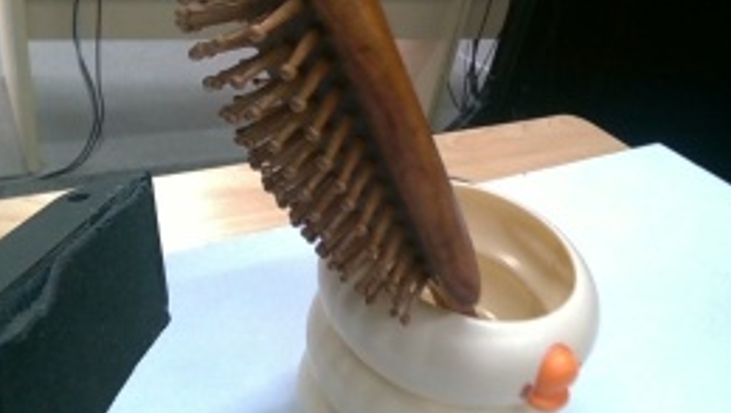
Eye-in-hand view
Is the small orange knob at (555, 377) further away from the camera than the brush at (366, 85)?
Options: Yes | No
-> Yes
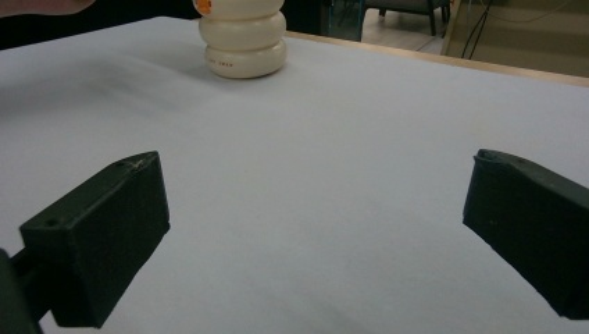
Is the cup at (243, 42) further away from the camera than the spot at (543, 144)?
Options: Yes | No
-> Yes
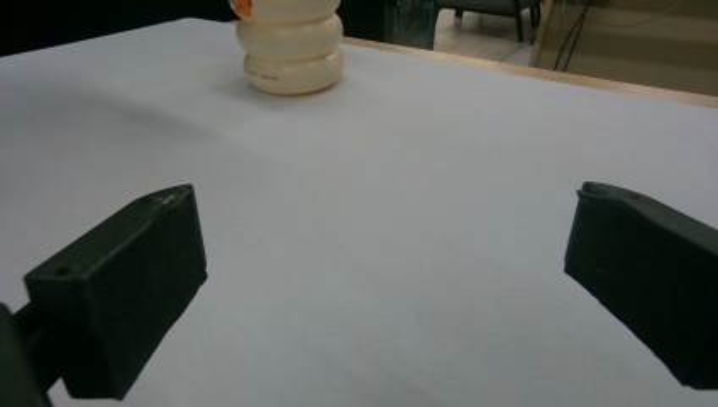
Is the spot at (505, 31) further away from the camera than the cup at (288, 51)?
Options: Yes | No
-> Yes
